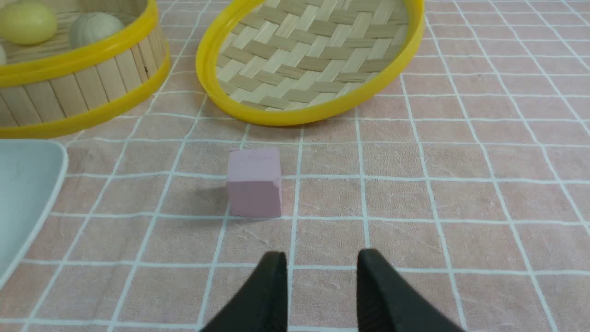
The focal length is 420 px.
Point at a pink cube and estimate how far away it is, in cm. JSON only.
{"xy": [255, 164], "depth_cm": 27.9}
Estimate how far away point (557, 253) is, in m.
0.26
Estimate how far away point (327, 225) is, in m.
0.28
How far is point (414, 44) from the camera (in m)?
0.36
